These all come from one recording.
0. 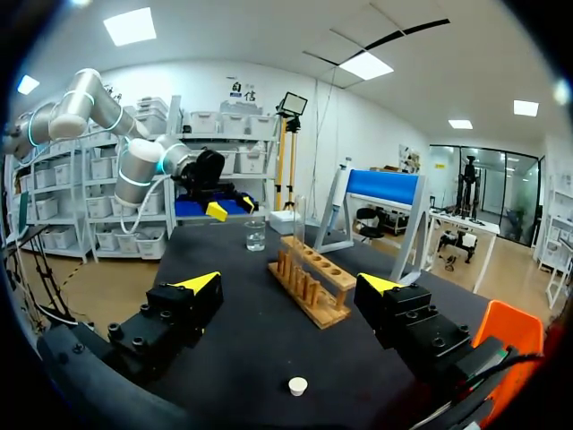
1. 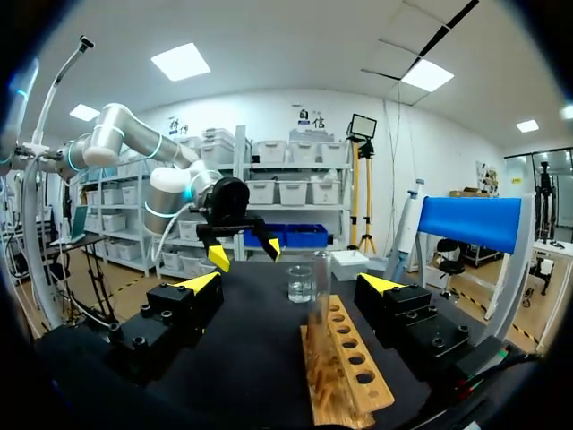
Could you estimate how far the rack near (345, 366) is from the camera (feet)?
0.5 feet.
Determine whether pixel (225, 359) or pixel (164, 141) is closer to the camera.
Pixel (225, 359).
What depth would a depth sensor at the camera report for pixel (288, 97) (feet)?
7.8 feet.
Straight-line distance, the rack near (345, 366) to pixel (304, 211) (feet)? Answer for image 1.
7.5 feet.
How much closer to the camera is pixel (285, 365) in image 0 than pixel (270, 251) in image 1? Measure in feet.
0.4 feet.
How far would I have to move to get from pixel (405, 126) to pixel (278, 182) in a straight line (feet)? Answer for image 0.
13.2 feet.
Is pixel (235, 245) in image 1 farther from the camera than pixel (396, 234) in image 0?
No.
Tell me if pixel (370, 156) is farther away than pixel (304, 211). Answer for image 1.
No.
